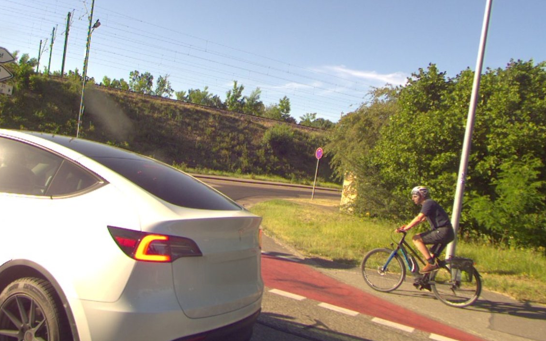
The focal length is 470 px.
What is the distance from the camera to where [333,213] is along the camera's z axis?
2233 cm

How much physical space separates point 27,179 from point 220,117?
46421mm

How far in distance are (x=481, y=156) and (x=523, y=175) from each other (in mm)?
1597

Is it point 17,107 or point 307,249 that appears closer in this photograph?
point 307,249

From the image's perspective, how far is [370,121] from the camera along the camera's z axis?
59.7 ft

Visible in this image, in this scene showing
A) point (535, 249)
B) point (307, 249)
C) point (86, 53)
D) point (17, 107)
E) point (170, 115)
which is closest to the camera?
point (307, 249)

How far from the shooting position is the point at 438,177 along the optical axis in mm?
14784

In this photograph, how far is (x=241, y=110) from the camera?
6416 cm

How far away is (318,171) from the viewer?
49.6 metres

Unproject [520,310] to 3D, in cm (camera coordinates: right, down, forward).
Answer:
(393, 217, 823)

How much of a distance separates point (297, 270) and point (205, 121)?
39.1m

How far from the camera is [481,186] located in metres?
15.1

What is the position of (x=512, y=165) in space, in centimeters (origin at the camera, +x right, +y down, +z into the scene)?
(641, -12, 1383)

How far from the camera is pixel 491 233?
14478 mm

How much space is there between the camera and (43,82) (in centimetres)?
3807

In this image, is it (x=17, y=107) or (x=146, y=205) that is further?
(x=17, y=107)

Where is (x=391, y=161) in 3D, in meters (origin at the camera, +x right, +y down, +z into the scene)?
(3.79, -0.29, 16.07)

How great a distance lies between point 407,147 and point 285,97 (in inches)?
2092

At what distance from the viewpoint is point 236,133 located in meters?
48.1

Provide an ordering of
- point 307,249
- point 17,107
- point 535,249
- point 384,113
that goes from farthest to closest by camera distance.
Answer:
1. point 17,107
2. point 384,113
3. point 535,249
4. point 307,249

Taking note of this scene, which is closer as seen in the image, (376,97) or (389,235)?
(389,235)

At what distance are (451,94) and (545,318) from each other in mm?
9298

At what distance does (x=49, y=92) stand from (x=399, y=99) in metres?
30.8
